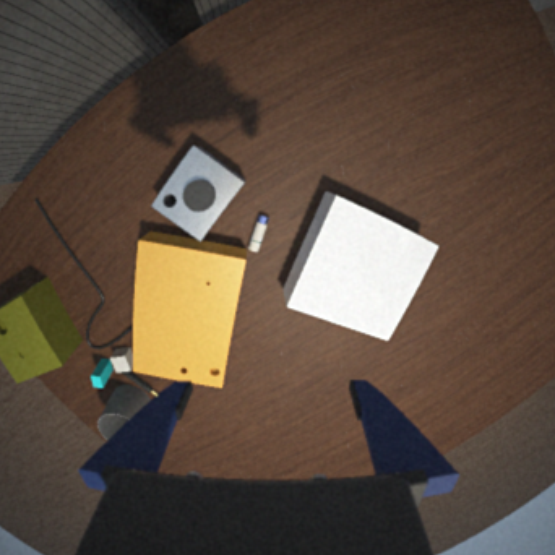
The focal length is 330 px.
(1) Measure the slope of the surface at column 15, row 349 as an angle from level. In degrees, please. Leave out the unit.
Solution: 1
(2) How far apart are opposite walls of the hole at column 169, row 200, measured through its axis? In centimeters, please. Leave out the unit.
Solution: 1.7
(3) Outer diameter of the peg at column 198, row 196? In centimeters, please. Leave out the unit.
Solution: 3.8
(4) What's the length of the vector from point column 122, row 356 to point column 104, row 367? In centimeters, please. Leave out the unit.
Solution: 4.5
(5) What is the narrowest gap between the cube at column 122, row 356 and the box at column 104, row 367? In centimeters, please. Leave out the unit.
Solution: 1.7
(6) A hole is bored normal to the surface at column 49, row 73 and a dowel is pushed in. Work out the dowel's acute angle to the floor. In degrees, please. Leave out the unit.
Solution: 0
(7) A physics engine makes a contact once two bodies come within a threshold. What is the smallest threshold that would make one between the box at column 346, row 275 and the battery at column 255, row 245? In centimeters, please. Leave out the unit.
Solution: 5.4
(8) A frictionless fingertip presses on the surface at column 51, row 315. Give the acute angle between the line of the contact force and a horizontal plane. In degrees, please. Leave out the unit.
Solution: 0
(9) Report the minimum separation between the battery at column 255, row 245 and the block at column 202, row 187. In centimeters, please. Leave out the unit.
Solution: 4.2
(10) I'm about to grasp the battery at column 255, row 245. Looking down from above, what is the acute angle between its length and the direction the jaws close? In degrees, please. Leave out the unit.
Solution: 70
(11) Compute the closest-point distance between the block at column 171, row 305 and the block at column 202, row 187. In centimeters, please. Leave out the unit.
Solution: 1.2
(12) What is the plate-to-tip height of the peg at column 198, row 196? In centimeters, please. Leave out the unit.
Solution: 1.0
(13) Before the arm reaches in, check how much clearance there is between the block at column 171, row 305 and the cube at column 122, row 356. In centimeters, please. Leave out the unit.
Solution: 1.7
